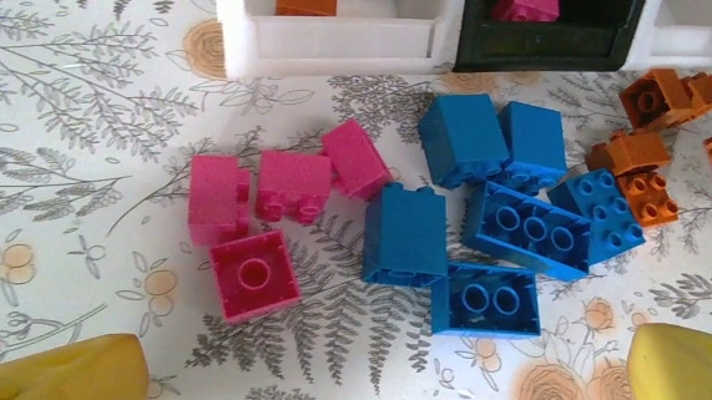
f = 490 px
Which side edge, right or left, would the blue lego near 463,141 leave the frame through if it took the longest horizontal path out? Return JSON. Answer: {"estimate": "left"}
Which way, left or right, would the blue lego near 463,141 travel in the picture if someone kicked it straight at the magenta brick near 257,284? Return JSON. Answer: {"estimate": "left"}
